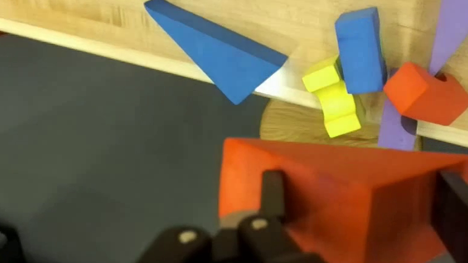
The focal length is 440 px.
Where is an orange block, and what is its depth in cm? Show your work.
Location: (430, 98)
Edge pixels: (419, 119), (434, 76)
Size in the image = √((434 - 419)² + (119 - 76)²) = 46 px
Actual size ≈ 4.2 cm
Distance = focal length × actual size / size in the image = 440 × 4.2 / 46 = 40.2 cm
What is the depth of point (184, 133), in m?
1.787
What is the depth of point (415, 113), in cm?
41.1
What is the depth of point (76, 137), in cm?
198.8
